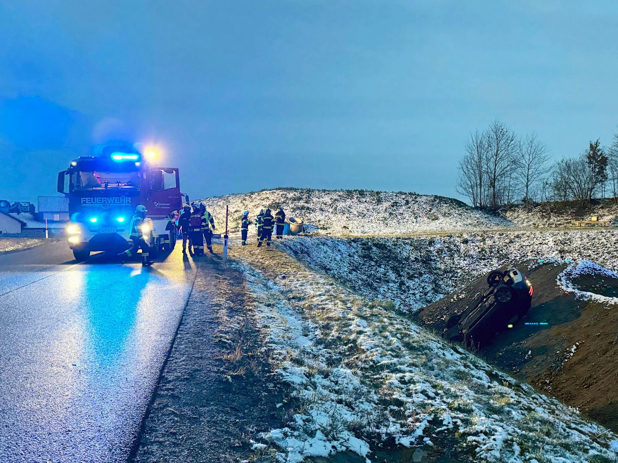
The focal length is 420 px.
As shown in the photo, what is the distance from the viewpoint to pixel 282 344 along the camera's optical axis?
6.59m

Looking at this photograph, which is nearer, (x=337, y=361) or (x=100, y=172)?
(x=337, y=361)

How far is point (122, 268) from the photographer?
13156 millimetres

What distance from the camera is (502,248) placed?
26781mm

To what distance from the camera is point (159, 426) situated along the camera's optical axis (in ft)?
12.8

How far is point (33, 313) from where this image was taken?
7.46m

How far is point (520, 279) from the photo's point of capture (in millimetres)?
9992

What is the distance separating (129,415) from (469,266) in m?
23.6

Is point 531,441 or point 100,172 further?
point 100,172

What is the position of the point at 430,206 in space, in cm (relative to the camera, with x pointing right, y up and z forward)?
(1335, 272, 4625)

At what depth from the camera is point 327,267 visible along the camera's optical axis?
72.1ft

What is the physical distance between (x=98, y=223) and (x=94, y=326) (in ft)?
28.1

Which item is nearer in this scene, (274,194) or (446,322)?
(446,322)

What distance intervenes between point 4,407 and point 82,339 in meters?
2.11

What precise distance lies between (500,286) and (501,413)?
5360 mm

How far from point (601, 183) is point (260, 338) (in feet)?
181

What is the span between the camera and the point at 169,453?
354cm

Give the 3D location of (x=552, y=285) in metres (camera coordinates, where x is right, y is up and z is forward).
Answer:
(6.32, -1.40, 10.89)

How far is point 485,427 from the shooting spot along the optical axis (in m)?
4.51

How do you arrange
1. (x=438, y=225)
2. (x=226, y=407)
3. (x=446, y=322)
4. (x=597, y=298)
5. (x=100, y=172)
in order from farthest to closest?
(x=438, y=225) → (x=100, y=172) → (x=446, y=322) → (x=597, y=298) → (x=226, y=407)

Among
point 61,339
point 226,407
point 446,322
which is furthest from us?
point 446,322

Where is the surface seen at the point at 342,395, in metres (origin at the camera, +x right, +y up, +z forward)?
(0.41, -2.02, 5.14)

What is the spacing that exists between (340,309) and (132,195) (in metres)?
9.55
